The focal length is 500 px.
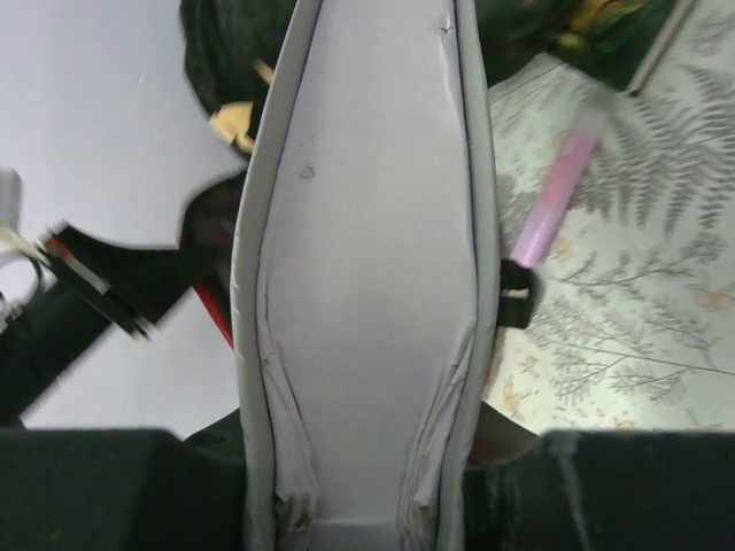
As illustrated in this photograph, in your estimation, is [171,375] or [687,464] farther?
[171,375]

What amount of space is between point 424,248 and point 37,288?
36.9 cm

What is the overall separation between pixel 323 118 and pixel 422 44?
23 mm

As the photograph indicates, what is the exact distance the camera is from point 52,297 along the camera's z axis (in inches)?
13.83

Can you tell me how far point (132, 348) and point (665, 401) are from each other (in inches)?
30.62

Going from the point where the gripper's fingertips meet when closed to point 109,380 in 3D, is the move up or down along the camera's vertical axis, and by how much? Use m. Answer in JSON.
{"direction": "down", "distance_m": 0.152}

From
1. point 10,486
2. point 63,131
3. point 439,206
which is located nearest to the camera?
point 10,486

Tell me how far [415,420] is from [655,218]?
0.908 ft

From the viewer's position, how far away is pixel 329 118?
9.0 cm

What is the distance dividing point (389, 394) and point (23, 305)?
366 mm

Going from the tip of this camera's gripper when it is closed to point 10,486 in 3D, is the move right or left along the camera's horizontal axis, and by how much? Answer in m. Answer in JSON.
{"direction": "left", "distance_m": 0.030}

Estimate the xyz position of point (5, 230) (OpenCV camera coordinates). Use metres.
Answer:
(-0.250, -0.031, 0.342)

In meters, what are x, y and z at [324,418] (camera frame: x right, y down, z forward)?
(-0.007, 0.024, 0.083)

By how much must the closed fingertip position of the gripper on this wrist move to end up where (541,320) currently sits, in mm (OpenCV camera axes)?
(132, 14, 226)

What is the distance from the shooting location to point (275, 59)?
1.572 ft

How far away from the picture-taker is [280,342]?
8.4cm

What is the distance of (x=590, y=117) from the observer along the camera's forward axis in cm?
33.6

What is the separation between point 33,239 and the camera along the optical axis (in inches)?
29.30

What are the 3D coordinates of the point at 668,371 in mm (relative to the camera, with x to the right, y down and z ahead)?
(176, 56, 285)

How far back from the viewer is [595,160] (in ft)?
1.10

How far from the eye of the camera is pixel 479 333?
0.08m

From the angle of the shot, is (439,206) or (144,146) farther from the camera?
(144,146)

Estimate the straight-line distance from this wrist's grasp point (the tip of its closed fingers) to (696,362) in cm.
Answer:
22.1

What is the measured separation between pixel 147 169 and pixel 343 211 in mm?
814

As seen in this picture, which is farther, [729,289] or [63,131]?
[63,131]

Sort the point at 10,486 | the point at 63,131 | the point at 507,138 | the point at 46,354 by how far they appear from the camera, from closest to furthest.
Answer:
the point at 10,486, the point at 46,354, the point at 507,138, the point at 63,131

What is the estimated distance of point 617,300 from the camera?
318 mm
